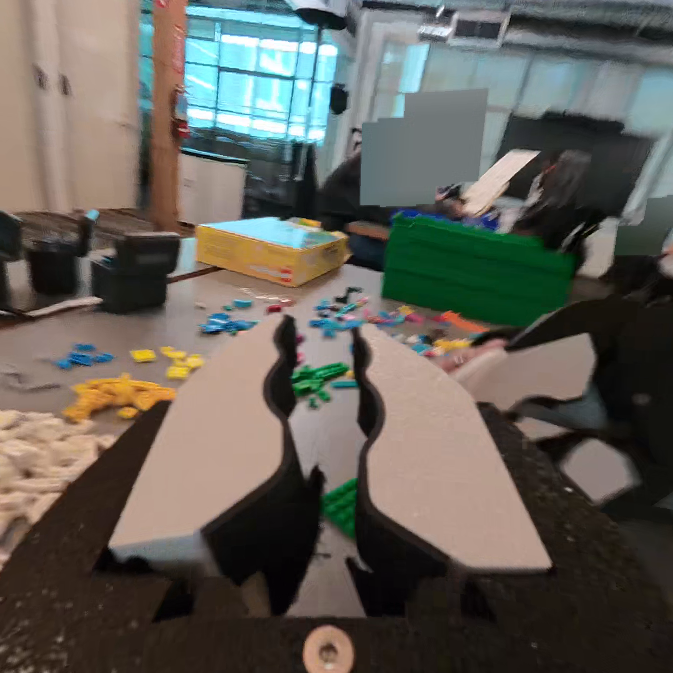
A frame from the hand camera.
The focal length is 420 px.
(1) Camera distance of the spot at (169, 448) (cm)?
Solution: Approximately 7.9cm.
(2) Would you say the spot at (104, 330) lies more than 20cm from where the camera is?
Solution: Yes.
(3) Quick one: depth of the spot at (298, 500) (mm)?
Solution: About 249mm.
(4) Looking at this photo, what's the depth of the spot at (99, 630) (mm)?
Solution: Roughly 51mm from the viewpoint.
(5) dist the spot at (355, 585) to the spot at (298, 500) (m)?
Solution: ~0.060m
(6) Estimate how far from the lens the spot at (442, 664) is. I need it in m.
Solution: Looks like 0.047m.
